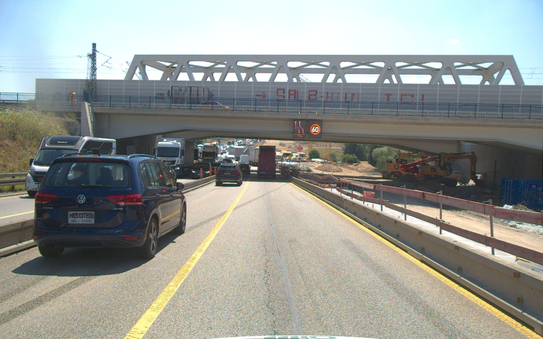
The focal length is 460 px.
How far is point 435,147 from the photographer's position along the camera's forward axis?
72.1 meters

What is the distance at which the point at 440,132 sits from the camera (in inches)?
1735

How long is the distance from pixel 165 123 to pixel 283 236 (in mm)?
42013

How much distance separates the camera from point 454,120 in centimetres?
4228

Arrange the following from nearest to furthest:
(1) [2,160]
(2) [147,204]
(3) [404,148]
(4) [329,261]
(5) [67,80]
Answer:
(2) [147,204]
(4) [329,261]
(1) [2,160]
(5) [67,80]
(3) [404,148]

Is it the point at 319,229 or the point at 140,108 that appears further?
the point at 140,108

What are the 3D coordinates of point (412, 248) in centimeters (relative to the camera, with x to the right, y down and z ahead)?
(246, 140, 821)

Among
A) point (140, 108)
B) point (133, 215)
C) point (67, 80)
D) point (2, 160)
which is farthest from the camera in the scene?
point (67, 80)

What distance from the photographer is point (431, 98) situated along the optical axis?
55225 mm

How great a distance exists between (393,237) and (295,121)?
3613 centimetres

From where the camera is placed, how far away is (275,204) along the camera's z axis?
18.2m

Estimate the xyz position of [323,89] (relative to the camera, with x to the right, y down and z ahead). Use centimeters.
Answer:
(600, -939, 5778)

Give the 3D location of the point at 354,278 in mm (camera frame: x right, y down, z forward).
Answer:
(1105, 1488, 6398)

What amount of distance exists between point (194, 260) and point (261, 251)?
1.39 meters

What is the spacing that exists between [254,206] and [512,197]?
33174 mm

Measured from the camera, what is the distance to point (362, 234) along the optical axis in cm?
1056

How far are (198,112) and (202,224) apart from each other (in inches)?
1440

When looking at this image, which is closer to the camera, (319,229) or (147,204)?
(147,204)

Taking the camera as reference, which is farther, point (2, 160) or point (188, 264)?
point (2, 160)

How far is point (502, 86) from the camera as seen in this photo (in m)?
53.6

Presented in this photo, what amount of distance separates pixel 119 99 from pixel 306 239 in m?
59.3

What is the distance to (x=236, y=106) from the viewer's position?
49317mm

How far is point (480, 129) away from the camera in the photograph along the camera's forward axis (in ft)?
142
